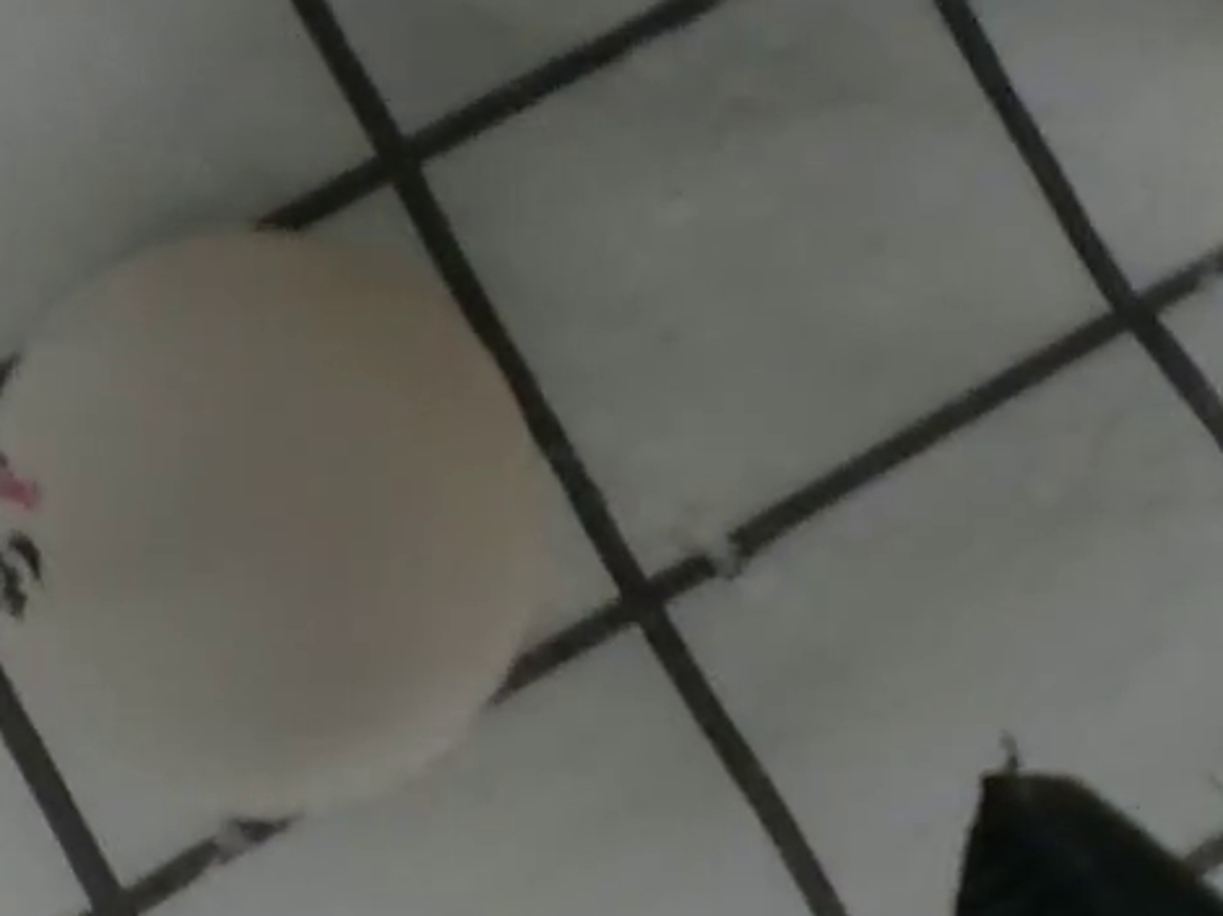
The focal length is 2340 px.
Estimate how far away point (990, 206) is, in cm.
19.4
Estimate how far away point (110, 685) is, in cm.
15.5
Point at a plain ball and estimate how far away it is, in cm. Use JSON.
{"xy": [256, 495], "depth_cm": 15.0}
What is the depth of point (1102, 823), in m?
0.109
